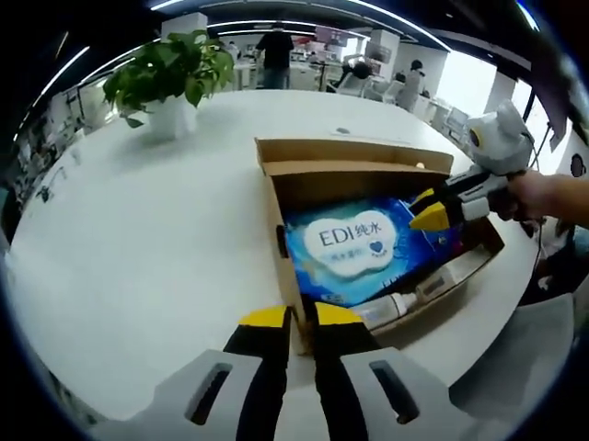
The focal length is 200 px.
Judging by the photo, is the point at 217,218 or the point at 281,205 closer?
the point at 281,205

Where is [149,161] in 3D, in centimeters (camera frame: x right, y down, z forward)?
(-35.9, -13.6, 33.9)

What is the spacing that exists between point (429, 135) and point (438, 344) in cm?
86.3

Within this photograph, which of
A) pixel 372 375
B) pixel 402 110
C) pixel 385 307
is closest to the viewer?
pixel 372 375

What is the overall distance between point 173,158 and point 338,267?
0.40m

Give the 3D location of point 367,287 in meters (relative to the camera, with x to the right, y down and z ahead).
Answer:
(0.065, 0.068, 0.176)

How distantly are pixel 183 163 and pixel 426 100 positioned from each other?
4.61m

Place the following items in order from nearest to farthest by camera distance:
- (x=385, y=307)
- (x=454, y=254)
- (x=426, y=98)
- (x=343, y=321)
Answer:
(x=343, y=321)
(x=385, y=307)
(x=454, y=254)
(x=426, y=98)

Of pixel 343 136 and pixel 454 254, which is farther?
pixel 343 136

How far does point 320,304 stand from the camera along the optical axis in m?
0.11

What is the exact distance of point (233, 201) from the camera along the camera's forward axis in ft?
0.90

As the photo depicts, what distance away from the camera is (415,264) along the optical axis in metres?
0.19

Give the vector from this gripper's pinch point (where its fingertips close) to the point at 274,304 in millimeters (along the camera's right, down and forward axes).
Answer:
(-25, 37, 59)

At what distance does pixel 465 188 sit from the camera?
178 mm

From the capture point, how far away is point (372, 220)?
0.22m

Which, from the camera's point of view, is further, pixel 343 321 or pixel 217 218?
pixel 217 218

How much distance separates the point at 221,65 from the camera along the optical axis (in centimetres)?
35.7

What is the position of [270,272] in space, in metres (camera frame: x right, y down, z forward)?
(-0.035, 0.060, 0.208)

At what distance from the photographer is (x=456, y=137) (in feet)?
10.28

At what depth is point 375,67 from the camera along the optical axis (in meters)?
2.70

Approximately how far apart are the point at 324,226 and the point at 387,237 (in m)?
0.08

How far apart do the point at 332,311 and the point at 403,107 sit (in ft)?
12.90

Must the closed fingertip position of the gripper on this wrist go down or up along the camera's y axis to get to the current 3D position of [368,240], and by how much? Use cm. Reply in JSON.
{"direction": "up", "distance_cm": 2.7}

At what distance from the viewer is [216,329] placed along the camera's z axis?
0.16 meters

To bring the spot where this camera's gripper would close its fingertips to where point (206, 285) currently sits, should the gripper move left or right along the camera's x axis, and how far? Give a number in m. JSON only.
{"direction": "left", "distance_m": 0.102}

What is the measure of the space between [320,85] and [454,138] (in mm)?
3334

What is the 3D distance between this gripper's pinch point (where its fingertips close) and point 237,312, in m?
0.09
